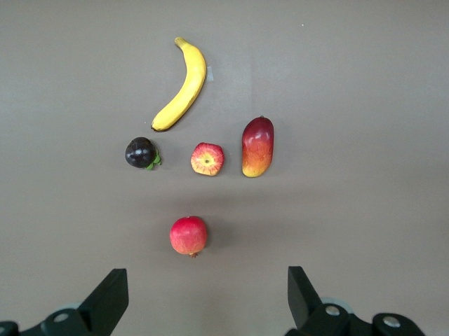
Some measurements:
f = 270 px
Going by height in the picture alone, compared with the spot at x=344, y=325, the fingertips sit higher.
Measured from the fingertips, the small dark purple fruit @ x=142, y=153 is 16.1in away.
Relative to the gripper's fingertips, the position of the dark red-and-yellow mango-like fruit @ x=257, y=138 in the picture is higher.
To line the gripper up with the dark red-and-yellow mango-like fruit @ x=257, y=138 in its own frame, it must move 3.7in up.
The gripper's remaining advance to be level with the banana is 14.9in.
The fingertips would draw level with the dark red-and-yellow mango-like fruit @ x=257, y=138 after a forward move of 14.3in.
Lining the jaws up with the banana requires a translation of 2.9in to the left and 6.5in up.
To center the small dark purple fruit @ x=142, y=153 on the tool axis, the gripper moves 6.1in to the left and 2.5in up.
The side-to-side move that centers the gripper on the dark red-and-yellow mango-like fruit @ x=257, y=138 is 2.7in to the right.
